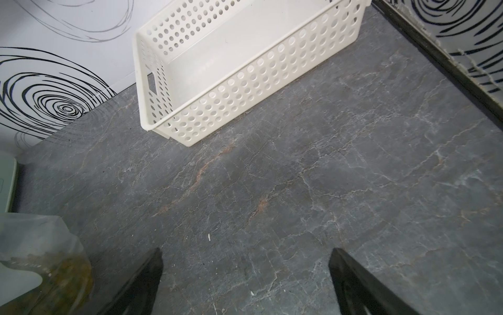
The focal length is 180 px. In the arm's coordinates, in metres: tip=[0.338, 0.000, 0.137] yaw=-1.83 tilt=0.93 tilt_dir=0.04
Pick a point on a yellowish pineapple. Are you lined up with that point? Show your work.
Yellowish pineapple: pixel (62, 275)
Spot straight below the gripper: (288, 247)
Gap right in the picture ~ -0.311 m
Gap up in the picture ~ -0.039 m
Picture right, in the arm's axes = (cos(yaw), sin(yaw)) = (cos(-1.83), sin(-1.83)) = (-0.256, -0.967)
Picture up, in the arm's axes = (-sin(yaw), cos(yaw)) = (0.967, -0.256)
Move = gap right * picture right + gap up * picture up = -0.311 * (-0.256, -0.967) + (-0.039) * (0.967, -0.256) = (0.042, 0.311) m
New position = tip + move = (0.338, 0.000) + (0.042, 0.311) = (0.380, 0.311) m
Distance to move = sqrt(0.042**2 + 0.311**2) = 0.314 m
Lined up (within 0.02 m)? 0.314 >= 0.02, so no
